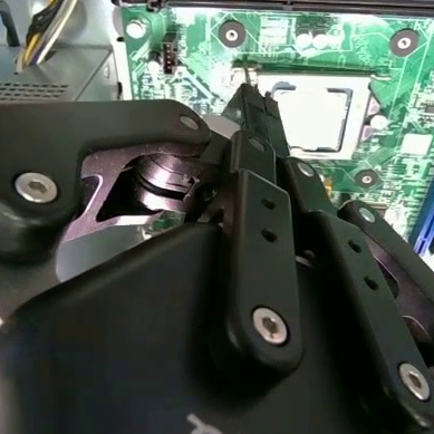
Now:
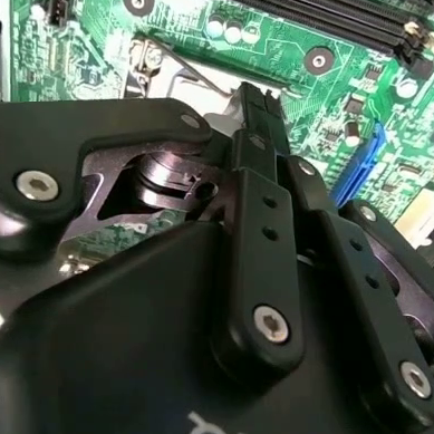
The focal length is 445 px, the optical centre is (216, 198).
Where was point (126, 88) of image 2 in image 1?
hidden
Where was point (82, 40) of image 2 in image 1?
[189, 80]
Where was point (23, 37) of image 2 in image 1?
[142, 90]
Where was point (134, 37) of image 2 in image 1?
[233, 65]
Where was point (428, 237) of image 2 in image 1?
out of view
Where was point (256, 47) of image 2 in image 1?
[342, 46]
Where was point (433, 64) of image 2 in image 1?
out of view
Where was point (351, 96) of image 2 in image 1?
out of view
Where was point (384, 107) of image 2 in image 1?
out of view
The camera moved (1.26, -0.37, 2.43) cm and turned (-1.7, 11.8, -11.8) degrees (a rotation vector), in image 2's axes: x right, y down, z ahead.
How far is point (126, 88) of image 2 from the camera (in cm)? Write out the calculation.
Same point in image 1: hidden, so can't triangulate
Estimated depth ≈ 19.6 cm
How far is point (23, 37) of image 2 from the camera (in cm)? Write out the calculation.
Same point in image 1: (142, 90)
Lens distortion: small
Without the rotation = (142, 90) rotated by (1.7, -11.8, 11.8) degrees = (70, 46)
Disparity in x = 70 - 23 = 47 px
Pixels from centre = 70 - 216 = -146 px
Depth = (focal length · move right - pixels from centre · move ahead) / disparity = (445 · 1.26 - (-146) · 2.43) / 47 = (560.7 - (-354.78)) / 47 = 915.48 / 47 = 19.5 cm
